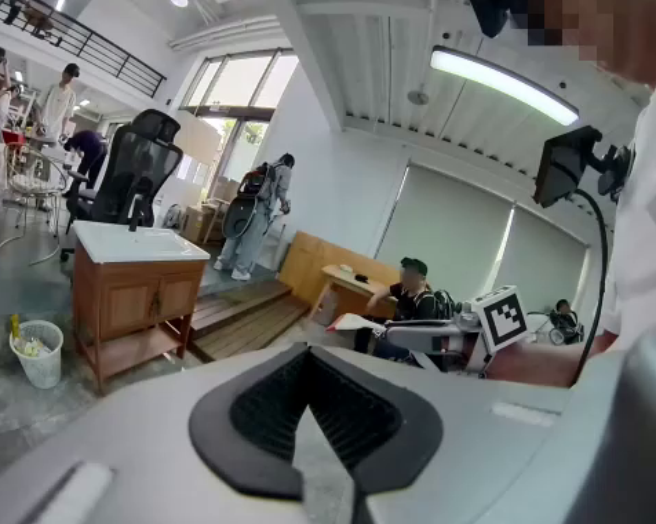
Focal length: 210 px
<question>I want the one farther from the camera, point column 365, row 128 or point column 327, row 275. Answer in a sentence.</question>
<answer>When point column 365, row 128 and point column 327, row 275 are compared by camera distance, the farther is point column 365, row 128.</answer>
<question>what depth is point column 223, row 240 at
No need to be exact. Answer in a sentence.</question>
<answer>Point column 223, row 240 appears at a camera distance of 324 cm.</answer>
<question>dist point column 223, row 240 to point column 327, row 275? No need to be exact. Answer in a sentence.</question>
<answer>Measured point to point, point column 223, row 240 and point column 327, row 275 are 203 cm apart.</answer>
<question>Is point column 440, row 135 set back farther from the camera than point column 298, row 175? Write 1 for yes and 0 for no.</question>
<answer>0</answer>
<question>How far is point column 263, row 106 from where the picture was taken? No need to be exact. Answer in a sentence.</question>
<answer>The camera is separated from point column 263, row 106 by 340 cm.</answer>
